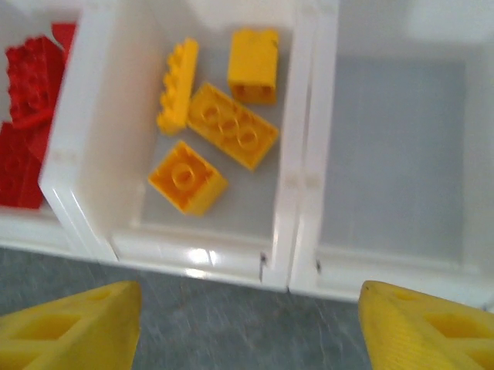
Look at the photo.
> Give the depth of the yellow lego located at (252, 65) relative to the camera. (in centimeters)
19.7 cm.
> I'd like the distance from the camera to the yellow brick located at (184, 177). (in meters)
0.183 m.
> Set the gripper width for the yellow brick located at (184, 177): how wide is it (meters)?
0.031 m.
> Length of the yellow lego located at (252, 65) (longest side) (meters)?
0.049 m.
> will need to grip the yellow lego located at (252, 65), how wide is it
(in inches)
1.2 in.
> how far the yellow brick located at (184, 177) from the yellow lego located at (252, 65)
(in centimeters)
8.6 cm.
